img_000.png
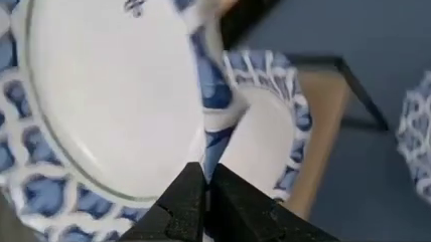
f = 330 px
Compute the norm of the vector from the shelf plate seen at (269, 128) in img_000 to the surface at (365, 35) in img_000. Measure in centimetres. 25.9
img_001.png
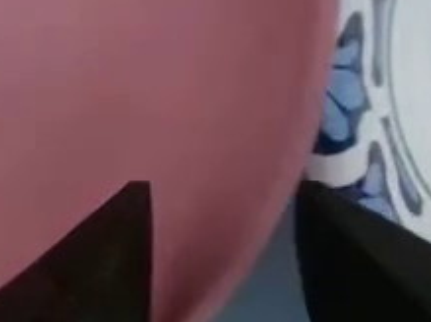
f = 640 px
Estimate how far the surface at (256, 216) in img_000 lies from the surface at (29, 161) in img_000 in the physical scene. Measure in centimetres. 15.6
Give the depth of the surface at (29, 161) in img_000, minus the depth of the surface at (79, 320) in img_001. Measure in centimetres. 11.3
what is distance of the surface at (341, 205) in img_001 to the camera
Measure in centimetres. 9.7
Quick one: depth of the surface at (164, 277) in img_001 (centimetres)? 10.8
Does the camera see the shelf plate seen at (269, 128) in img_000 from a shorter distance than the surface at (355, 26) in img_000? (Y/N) Y
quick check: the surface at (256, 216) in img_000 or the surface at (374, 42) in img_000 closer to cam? surface at (256, 216) in img_000
